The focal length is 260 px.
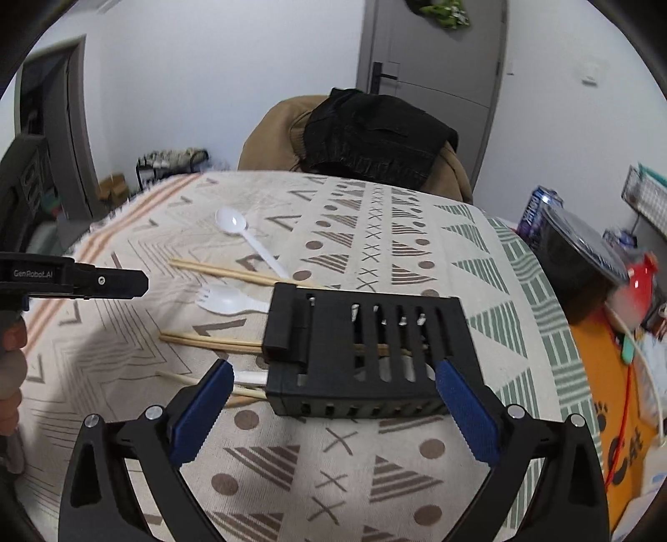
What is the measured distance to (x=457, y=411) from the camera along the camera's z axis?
85mm

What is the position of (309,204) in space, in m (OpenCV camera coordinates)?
(-0.033, -0.114, 0.346)

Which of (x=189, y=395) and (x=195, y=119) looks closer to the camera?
(x=189, y=395)

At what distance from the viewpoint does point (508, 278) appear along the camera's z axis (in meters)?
0.270

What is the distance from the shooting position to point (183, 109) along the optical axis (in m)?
1.298

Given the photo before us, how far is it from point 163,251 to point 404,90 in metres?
1.576

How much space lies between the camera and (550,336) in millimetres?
197

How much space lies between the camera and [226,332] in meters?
0.190

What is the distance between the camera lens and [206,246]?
10.30 inches

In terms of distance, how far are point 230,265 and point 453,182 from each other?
0.462 metres

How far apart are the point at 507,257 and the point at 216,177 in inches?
20.57

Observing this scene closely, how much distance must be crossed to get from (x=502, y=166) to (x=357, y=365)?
5.079 feet

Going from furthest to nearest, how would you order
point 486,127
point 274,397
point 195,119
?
point 195,119, point 486,127, point 274,397

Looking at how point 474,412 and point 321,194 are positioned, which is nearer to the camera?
point 474,412

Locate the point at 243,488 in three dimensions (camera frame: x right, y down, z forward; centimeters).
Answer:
(-5.3, 11.9, 10.8)

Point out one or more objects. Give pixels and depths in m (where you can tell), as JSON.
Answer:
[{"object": "white spoon", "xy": [231, 221], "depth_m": 0.286}, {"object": "black lidded bowl", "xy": [584, 259]}, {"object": "can", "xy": [538, 209]}, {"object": "black slotted holder", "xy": [367, 355], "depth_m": 0.136}, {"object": "red bottle", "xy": [642, 279]}, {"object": "orange mat", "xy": [605, 375]}]

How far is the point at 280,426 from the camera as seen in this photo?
142mm

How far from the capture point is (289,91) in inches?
48.88
